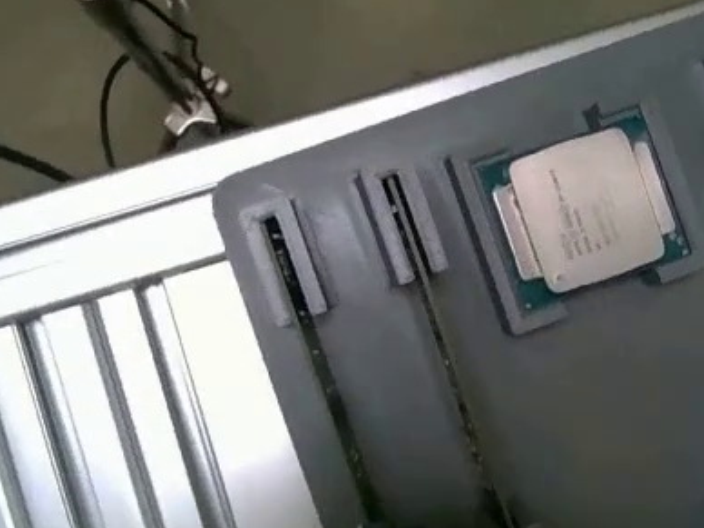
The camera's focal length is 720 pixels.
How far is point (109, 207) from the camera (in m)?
0.228
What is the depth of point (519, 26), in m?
1.109
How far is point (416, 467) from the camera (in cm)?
22.0
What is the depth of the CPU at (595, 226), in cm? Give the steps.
Real size ≈ 4.3 cm
Edges: (566, 140), (613, 279)
Size in pixels = √((613 - 566)² + (279 - 140)²) = 147 px
Distance = focal length × real size / size in pixels = 720 × 4.3 / 147 = 21.1 cm
